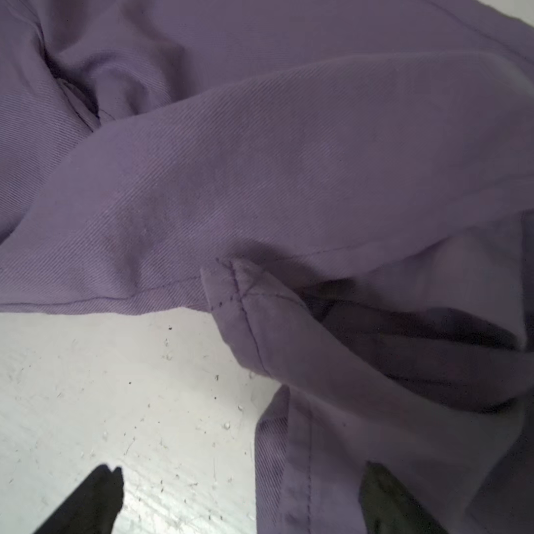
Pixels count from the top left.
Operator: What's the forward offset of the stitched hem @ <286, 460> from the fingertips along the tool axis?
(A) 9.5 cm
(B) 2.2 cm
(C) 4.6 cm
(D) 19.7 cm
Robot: C
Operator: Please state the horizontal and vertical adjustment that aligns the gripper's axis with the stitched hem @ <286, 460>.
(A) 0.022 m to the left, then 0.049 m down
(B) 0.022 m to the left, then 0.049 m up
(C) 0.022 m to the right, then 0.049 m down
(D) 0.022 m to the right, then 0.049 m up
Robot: C
